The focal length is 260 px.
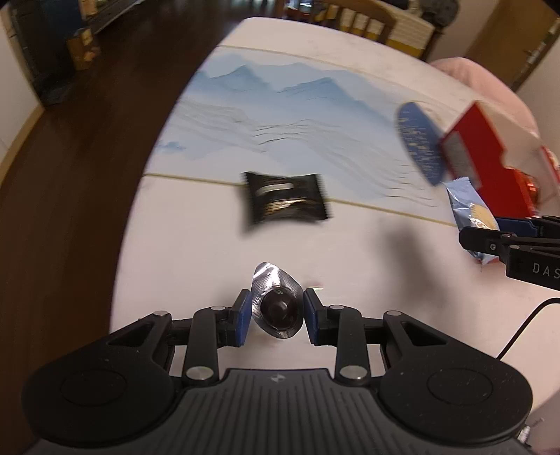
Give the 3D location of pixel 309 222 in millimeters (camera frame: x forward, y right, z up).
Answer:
(260, 32, 11)

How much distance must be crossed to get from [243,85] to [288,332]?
327mm

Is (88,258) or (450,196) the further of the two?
(88,258)

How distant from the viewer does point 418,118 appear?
37.0 cm

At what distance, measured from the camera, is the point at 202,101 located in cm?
30.5

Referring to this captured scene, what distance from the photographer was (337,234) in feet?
0.85

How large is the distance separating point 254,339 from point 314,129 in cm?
25.3

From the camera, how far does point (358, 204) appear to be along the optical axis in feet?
0.91

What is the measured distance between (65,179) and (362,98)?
4.494 ft

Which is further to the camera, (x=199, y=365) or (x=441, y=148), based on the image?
(x=441, y=148)

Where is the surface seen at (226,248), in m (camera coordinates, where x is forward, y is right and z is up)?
(0.237, -0.046, -0.014)

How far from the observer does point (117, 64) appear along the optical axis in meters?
1.36

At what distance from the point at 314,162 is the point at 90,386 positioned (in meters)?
0.29

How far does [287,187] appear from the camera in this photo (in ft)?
0.78

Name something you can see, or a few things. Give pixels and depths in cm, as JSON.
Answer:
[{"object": "black snack packet", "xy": [285, 201], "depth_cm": 23.1}, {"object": "white table", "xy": [196, 245], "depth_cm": 23.3}]

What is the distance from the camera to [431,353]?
61 mm

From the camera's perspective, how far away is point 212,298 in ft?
0.71
